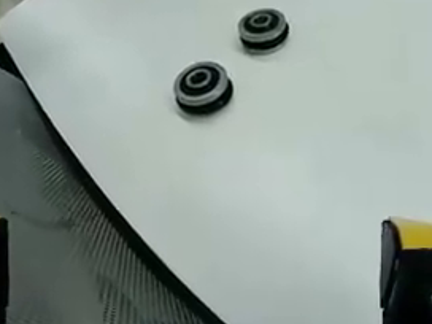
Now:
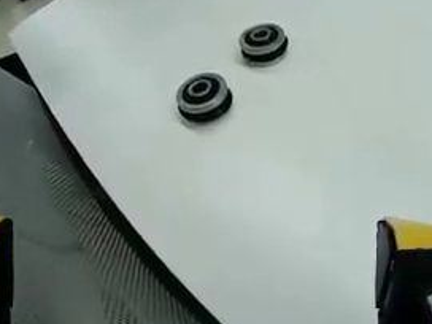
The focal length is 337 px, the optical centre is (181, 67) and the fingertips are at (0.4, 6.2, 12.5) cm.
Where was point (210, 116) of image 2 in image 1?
[210, 108]
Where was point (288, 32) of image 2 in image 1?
[289, 18]
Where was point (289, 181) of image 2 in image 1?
[296, 176]
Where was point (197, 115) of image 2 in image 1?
[196, 107]
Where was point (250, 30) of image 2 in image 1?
[249, 16]
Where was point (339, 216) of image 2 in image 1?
[339, 211]
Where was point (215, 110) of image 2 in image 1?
[215, 102]
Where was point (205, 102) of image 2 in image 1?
[205, 93]
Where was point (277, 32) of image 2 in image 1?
[277, 18]
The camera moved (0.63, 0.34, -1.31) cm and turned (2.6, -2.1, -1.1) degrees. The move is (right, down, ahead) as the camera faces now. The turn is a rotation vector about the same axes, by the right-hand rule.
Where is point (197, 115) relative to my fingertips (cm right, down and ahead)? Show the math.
Match in image 1: (196, 107)
Lens distortion: too large to triangulate
Depth: about 25.4 cm
Right of the camera = (x - centre x) * depth / focal length = (197 - 181) * 25.4 / 337 = 1.2 cm
Down from the camera = (y - centre y) * depth / focal length = (115 - 67) * 25.4 / 337 = 3.6 cm
Offset = (right, down, depth) - fingertips = (1.2, 3.6, 25.4) - (0.4, 6.2, 12.5) = (0.8, -2.6, 12.9) cm
Is that point where the fingertips would close? no
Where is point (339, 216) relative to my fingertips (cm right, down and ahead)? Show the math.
Match in image 1: (339, 211)
Lens distortion: too large to triangulate
Depth: about 16.4 cm
Right of the camera: about 9.0 cm
Down from the camera: about 8.6 cm
Offset = (right, down, depth) - fingertips = (9.0, 8.6, 16.4) - (0.4, 6.2, 12.5) = (8.6, 2.4, 3.9) cm
Is that point where the fingertips would close? no
